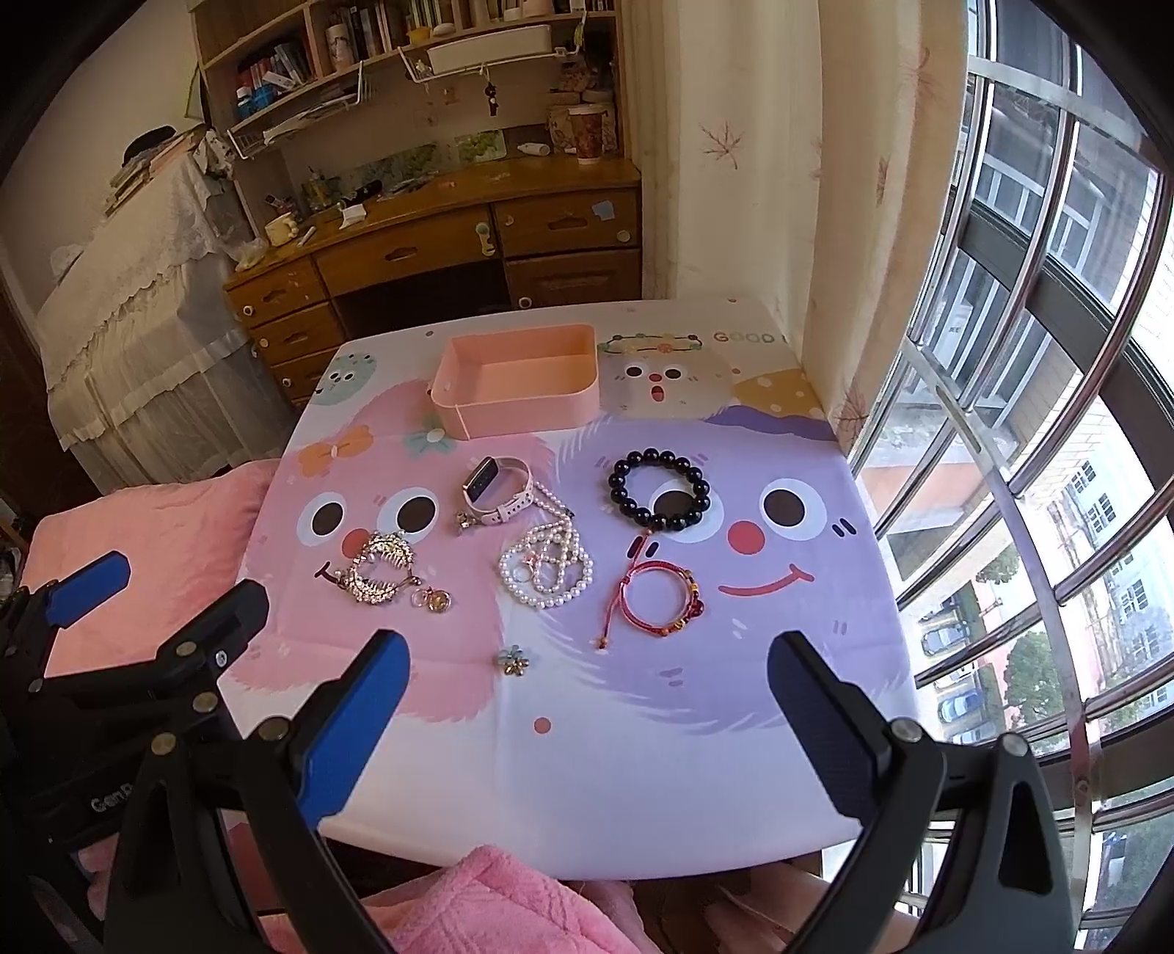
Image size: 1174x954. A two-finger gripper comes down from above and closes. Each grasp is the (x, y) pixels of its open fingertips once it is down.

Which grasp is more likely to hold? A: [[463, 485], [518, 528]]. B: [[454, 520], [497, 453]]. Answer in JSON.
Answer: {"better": "A", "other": "slips"}

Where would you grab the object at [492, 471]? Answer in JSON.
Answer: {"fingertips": [[457, 492], [536, 517]]}

